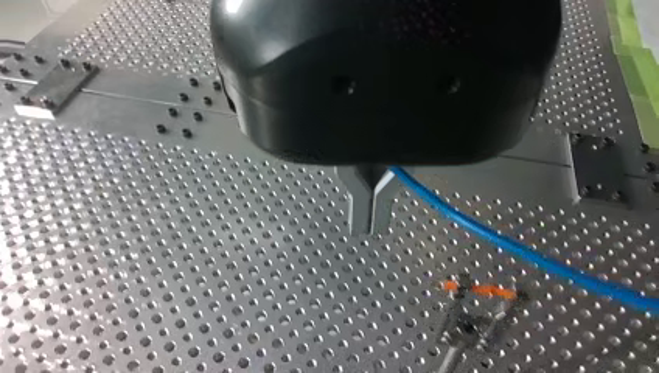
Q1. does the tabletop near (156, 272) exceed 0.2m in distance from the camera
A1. Yes.

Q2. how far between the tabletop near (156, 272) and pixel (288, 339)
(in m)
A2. Roughly 0.135m.

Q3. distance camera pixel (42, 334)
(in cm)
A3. Estimated at 37.0cm.

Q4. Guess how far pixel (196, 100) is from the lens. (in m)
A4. 0.566m, roughly.

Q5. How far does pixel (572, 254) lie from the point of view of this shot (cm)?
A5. Somewhere near 43.3cm.

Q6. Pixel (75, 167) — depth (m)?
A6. The camera is 0.492m from pixel (75, 167).

